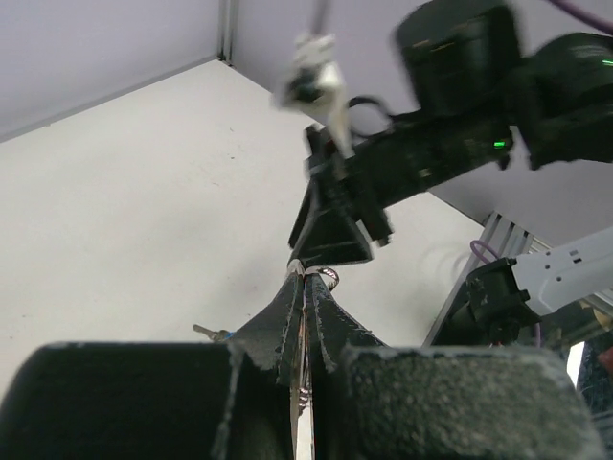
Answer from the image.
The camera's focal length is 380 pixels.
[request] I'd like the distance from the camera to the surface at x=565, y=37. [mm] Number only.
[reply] 255
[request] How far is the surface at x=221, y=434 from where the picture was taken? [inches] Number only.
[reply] 1.2
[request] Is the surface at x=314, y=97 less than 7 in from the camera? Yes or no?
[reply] No.
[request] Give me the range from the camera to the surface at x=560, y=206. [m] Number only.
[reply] 0.675
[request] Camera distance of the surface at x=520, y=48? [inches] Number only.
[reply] 8.7
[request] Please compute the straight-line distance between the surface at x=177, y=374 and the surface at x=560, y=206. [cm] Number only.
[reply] 80.0
